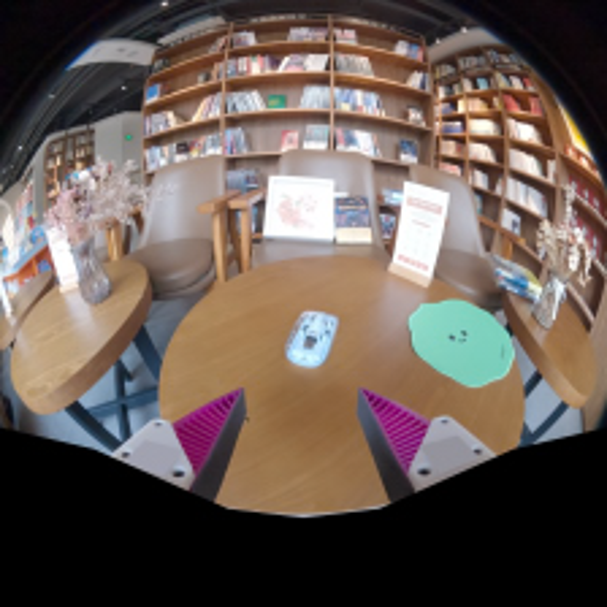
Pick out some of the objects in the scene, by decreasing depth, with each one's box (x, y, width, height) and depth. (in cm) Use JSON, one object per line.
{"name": "dark blue book", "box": [401, 138, 16, 25], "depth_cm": 159.8}
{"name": "brown leather chair", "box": [230, 149, 160, 122], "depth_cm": 97.3}
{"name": "white framed picture", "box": [263, 176, 70, 65], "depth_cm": 96.7}
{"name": "brown leather chair", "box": [127, 157, 111, 141], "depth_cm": 91.7}
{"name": "brown leather chair", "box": [409, 165, 92, 147], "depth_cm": 86.7}
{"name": "white sign stand", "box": [388, 182, 62, 105], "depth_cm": 43.3}
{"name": "green mouse pad", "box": [409, 301, 106, 87], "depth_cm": 33.7}

